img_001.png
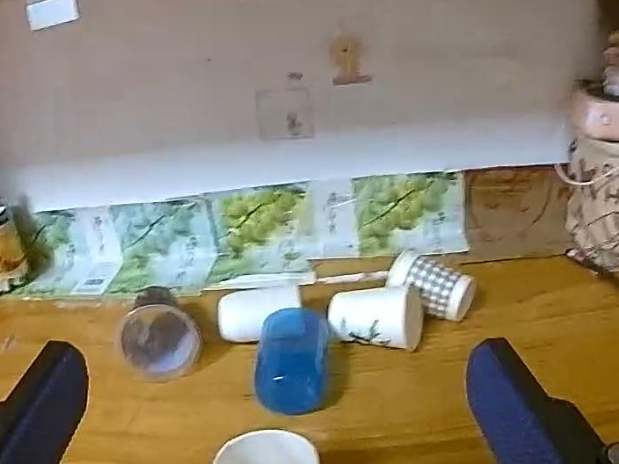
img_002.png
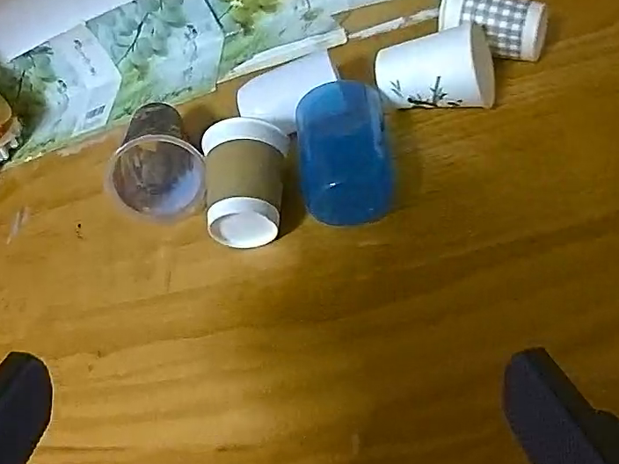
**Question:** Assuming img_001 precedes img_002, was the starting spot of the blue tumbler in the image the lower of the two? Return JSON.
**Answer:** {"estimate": "yes"}

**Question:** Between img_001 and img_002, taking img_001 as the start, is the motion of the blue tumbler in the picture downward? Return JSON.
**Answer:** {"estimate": "no"}

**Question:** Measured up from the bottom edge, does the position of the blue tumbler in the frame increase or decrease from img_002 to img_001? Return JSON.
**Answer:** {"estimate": "decrease"}

